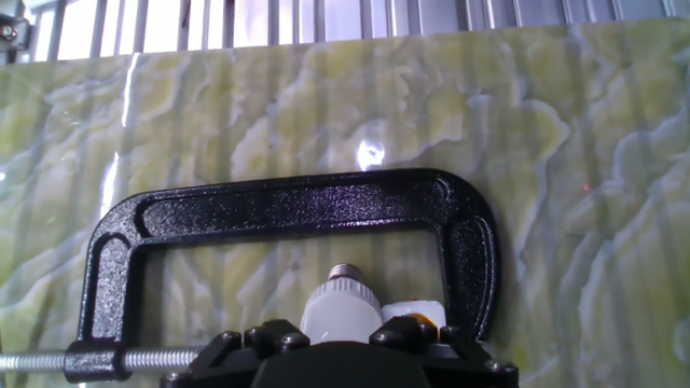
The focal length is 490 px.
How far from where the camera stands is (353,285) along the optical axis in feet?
0.984

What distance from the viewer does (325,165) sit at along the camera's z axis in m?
0.377

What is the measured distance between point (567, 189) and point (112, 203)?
1.136 ft

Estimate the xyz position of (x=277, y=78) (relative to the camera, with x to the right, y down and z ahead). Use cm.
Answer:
(-5.9, -9.2, 40.4)

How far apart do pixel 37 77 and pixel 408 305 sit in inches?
14.71

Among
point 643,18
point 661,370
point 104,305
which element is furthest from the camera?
point 643,18

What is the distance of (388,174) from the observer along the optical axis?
1.169ft

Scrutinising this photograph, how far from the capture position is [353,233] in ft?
1.182

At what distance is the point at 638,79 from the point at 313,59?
0.834 feet

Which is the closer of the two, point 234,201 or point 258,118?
point 234,201

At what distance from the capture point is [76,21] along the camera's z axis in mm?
441

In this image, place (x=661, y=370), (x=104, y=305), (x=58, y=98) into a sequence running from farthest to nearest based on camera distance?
1. (x=58, y=98)
2. (x=104, y=305)
3. (x=661, y=370)

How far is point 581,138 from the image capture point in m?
0.365

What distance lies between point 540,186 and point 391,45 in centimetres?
16.3

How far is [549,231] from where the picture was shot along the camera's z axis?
34.7 cm

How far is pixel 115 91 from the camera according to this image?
0.414 m

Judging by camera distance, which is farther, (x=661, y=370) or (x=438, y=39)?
(x=438, y=39)

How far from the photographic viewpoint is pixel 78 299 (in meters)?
0.366

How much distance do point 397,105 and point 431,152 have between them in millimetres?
48

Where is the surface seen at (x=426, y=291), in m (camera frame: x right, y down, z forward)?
(0.055, 0.072, 0.344)

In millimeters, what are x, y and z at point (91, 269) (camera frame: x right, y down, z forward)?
(-186, 58, 354)

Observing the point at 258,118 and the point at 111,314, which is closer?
the point at 111,314

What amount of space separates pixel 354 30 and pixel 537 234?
0.220 meters
